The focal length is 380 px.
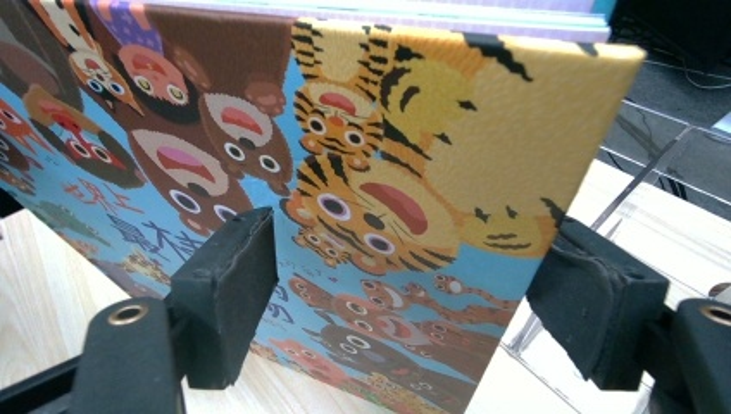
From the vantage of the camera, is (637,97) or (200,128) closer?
(200,128)

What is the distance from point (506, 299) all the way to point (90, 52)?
0.340 feet

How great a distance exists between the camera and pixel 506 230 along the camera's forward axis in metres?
0.068

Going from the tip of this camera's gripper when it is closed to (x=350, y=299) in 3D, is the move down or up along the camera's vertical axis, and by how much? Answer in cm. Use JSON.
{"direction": "down", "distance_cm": 2.4}

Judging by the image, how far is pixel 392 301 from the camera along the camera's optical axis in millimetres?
109

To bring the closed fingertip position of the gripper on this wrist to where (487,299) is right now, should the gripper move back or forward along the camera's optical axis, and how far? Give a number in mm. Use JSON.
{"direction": "back", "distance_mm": 26}

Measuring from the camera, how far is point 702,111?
1.348m

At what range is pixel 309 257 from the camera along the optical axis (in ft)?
0.360

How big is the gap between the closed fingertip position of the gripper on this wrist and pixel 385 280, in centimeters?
1.9

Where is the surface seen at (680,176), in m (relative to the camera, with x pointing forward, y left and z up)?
(1.159, -0.983, 0.093)

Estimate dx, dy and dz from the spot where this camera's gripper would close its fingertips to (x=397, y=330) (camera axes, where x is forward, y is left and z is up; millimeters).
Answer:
(22, -3, -38)

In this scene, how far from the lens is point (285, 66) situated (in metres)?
0.061

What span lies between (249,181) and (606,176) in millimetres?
388

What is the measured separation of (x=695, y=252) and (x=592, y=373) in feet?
1.100

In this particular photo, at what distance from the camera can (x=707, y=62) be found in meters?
1.294

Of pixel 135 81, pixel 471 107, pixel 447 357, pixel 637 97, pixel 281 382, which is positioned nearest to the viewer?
pixel 471 107

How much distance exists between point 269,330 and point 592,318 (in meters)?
0.182

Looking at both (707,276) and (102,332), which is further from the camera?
(707,276)

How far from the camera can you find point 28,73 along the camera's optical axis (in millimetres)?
94

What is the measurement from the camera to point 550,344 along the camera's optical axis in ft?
0.880

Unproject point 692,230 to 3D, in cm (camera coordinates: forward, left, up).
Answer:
(32.5, -28.6, -2.1)

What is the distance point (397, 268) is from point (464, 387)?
0.106m

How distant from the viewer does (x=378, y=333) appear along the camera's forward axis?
150 millimetres

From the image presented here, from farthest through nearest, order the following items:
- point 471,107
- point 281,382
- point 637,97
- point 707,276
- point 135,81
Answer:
point 637,97, point 707,276, point 281,382, point 135,81, point 471,107

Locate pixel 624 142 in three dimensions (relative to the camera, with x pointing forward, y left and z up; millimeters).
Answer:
(1282, -896, 221)

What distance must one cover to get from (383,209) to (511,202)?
25 millimetres
